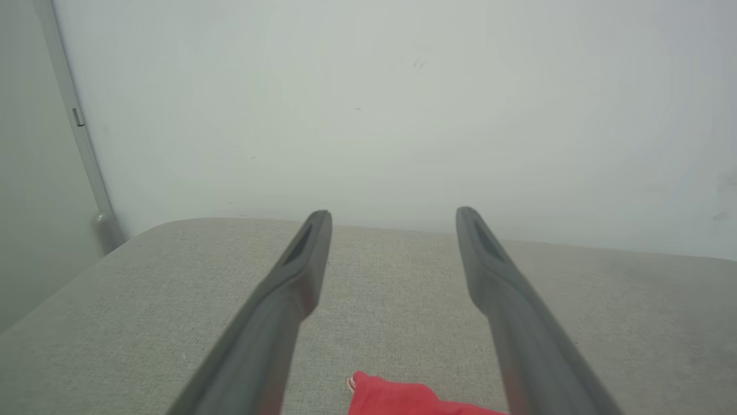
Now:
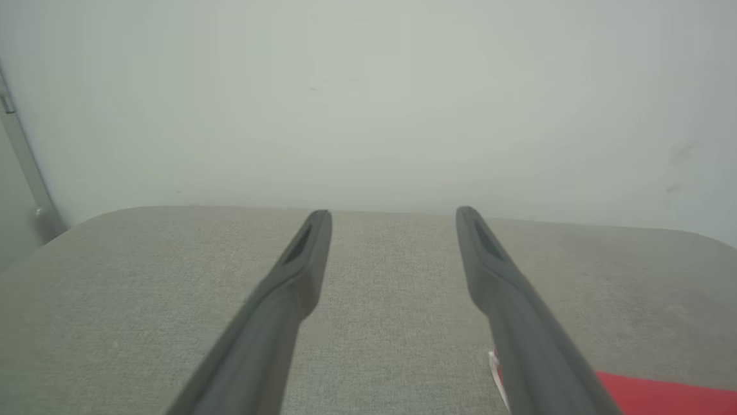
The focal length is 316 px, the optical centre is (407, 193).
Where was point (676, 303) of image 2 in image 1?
[736, 342]
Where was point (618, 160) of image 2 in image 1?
[667, 184]
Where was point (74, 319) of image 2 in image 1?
[145, 329]
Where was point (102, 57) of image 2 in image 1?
[167, 78]
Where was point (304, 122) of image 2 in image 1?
[349, 141]
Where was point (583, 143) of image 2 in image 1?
[629, 166]
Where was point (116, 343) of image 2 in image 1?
[184, 354]
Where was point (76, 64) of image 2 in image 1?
[143, 84]
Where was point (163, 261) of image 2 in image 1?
[222, 275]
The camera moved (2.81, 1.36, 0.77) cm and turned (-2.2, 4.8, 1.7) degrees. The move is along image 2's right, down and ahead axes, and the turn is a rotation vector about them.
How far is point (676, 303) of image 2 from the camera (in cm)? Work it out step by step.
In image 1: (736, 342)
Lens distortion: too large to triangulate
Depth: about 36.8 cm
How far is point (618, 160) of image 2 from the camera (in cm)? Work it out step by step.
In image 1: (667, 184)
Lens distortion: small
With the camera's turn undone = (667, 184) rotated by (2.2, -4.8, -1.7) degrees = (625, 166)
Disparity in x = 625 - 618 = 7 px, too small to triangulate
Depth: about 71.3 cm
